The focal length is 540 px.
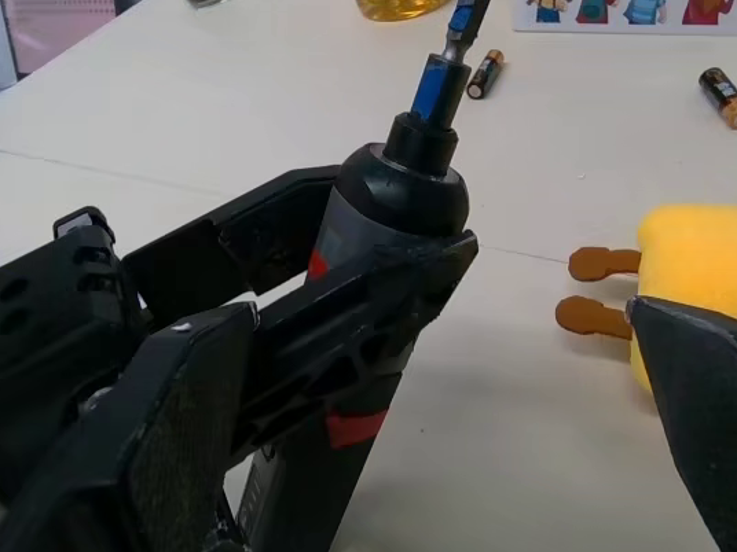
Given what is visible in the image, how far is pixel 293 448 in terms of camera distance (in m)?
0.148

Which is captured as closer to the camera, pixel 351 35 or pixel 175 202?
pixel 175 202

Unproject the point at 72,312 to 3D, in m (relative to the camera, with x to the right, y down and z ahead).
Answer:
(-0.055, 0.007, 0.102)

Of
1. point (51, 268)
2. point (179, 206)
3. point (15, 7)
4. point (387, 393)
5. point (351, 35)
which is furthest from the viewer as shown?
point (15, 7)

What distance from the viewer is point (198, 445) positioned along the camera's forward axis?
75 mm

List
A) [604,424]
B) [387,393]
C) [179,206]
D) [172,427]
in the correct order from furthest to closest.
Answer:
[179,206]
[604,424]
[387,393]
[172,427]

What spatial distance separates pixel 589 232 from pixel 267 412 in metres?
0.214

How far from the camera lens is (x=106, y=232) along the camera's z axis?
0.445 feet

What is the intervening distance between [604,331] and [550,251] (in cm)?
5.9

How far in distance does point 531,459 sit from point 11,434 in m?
0.170

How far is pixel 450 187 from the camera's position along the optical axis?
12.5cm

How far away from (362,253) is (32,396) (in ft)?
0.228

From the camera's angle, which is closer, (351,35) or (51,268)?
(51,268)

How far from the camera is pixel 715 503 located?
7.3 centimetres

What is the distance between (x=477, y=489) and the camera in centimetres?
20.2

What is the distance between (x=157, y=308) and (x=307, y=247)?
0.044 m

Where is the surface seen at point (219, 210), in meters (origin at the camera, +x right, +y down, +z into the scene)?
(-0.041, -0.018, 0.148)

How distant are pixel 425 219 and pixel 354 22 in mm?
457

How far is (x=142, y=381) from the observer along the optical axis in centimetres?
6.9

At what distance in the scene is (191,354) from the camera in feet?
0.246

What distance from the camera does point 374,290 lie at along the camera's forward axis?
0.373 feet

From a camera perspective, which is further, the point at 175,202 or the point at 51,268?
the point at 175,202

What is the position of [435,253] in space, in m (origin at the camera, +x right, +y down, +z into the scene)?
(0.015, -0.005, 0.117)
